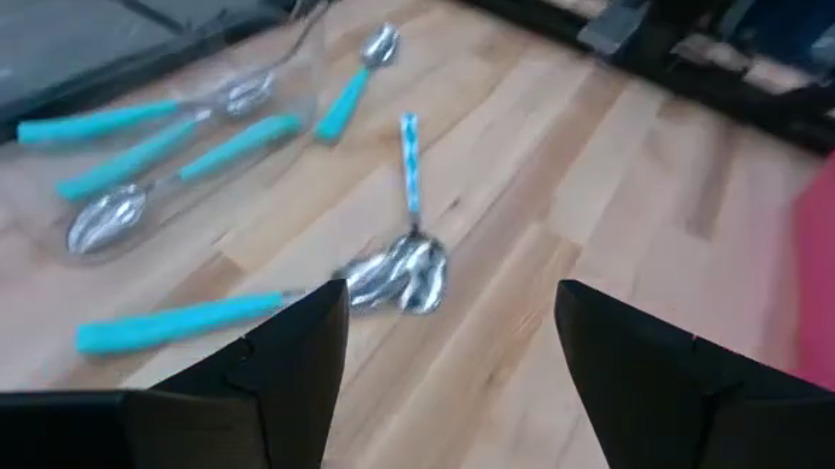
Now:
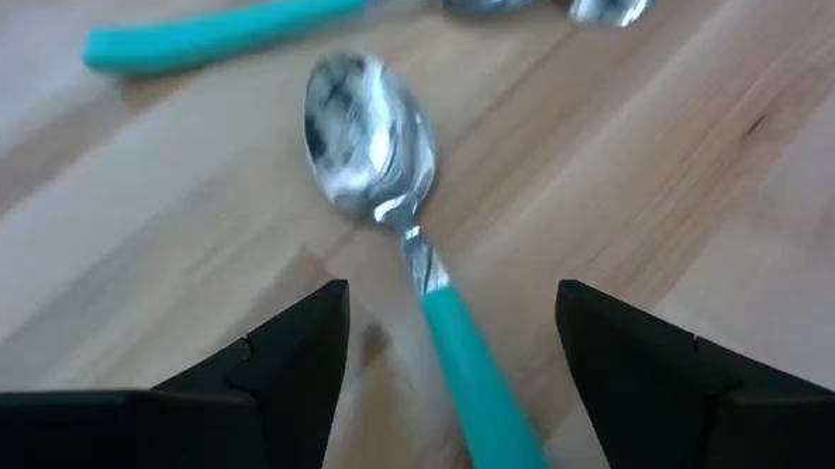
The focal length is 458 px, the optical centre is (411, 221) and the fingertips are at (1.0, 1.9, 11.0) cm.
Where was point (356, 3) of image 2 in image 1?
[262, 309]
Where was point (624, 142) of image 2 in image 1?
[428, 394]
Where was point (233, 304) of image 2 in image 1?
out of view
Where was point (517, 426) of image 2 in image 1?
out of view
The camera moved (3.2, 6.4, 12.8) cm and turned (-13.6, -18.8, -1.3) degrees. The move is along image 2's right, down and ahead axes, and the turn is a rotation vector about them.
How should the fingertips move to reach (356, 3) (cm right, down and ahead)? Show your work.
In image 1: (262, 309)
Lens distortion: small
With the camera's turn undone = (262, 309) rotated by (13.6, 18.8, 1.3) degrees = (418, 195)
Parallax in y = 195 − 3 = 192 px
Pixels from centre = 195 − 221 = -26 px
Depth = (focal length × move down − pixels from centre × move ahead) ÷ parallax = (458 × 6.4 − (-26) × 12.8) ÷ 192 = (2931.2 − (-332.8)) ÷ 192 = 3264 ÷ 192 = 17.0 cm
Right of the camera = (x − centre x) × depth ÷ focal length = (356 − 411) × 17.0 ÷ 458 = -2.0 cm
Down from the camera = (y − centre y) × depth ÷ focal length = (3 − 221) × 17.0 ÷ 458 = -8.1 cm
From the fingertips = (right, down, depth) − fingertips = (-2.0, -8.1, 17.0) − (1.0, 1.9, 11.0) = (-3.0, -10.0, 6.0) cm
Between the fingers? no
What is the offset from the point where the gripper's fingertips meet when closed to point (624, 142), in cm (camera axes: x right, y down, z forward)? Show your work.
In image 1: (428, 394)
Lens distortion: small
With the camera's turn undone = (428, 394) rotated by (13.6, 18.8, 1.3) degrees = (578, 286)
Parallax in y = 286 − 142 = 144 px
Pixels from centre = 286 − 221 = 65 px
Depth = (focal length × move down − pixels from centre × move ahead) ÷ parallax = (458 × 6.4 − 65 × 12.8) ÷ 144 = (2931.2 − 832) ÷ 144 = 2099.2 ÷ 144 = 14.6 cm
Right of the camera = (x − centre x) × depth ÷ focal length = (624 − 411) × 14.6 ÷ 458 = 6.8 cm
Down from the camera = (y − centre y) × depth ÷ focal length = (142 − 221) × 14.6 ÷ 458 = -2.5 cm
From the fingertips = (right, down, depth) − fingertips = (6.8, -2.5, 14.6) − (1.0, 1.9, 11.0) = (5.8, -4.4, 3.6) cm
Between the fingers? no
